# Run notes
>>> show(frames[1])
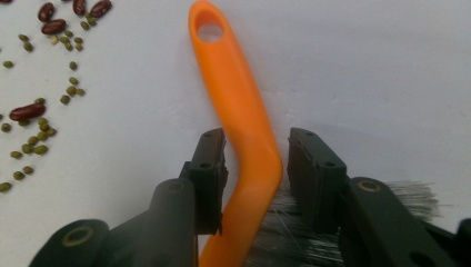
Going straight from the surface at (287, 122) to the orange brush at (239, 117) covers 3.8 cm.
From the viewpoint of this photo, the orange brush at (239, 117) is 9.7 cm away.
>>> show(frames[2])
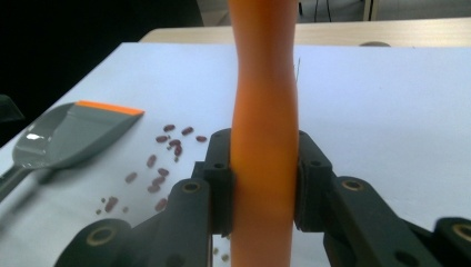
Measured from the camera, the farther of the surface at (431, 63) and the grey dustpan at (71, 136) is the grey dustpan at (71, 136).
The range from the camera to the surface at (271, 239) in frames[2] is 8.4 cm.
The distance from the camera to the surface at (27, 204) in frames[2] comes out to 32.3 cm.
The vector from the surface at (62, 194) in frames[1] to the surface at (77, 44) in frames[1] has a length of 9.6 cm.
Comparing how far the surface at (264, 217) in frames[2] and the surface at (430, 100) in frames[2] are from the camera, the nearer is the surface at (264, 217) in frames[2].
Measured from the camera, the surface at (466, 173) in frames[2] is 19.8 cm away.
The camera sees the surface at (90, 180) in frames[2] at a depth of 31.8 cm.
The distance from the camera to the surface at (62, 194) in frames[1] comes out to 12.3 cm.
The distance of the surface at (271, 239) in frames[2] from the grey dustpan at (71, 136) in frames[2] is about 41.6 cm.
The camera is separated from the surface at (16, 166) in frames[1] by 13.0 cm.
